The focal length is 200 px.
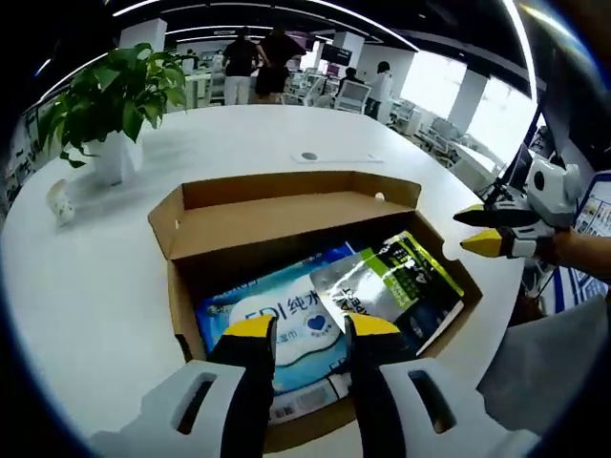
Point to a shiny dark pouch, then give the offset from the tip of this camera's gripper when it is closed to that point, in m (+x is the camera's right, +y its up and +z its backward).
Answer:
(397, 281), offset (0.088, -0.005, -0.060)

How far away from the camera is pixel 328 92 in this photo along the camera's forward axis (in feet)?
9.33

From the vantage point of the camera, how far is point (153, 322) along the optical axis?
0.16 m

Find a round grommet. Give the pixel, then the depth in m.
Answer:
(308, 156), 0.491 m

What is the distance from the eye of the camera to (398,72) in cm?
410.1

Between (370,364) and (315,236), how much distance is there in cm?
13.7

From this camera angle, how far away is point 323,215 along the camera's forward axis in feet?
0.75

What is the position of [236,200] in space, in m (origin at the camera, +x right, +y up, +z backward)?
(-0.114, 0.039, -0.288)

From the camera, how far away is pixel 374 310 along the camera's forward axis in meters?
0.16

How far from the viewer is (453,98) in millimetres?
3223

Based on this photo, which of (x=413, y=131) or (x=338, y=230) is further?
(x=413, y=131)

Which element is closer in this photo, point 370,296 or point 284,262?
point 370,296

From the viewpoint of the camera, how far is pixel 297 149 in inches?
19.97

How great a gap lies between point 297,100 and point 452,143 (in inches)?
79.88

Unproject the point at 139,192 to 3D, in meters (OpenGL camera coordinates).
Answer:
(-0.340, 0.069, -0.286)

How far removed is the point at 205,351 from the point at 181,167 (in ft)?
1.26

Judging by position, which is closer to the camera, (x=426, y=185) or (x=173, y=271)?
(x=173, y=271)

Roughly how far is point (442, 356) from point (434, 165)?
0.77m

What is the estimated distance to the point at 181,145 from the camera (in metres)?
0.43
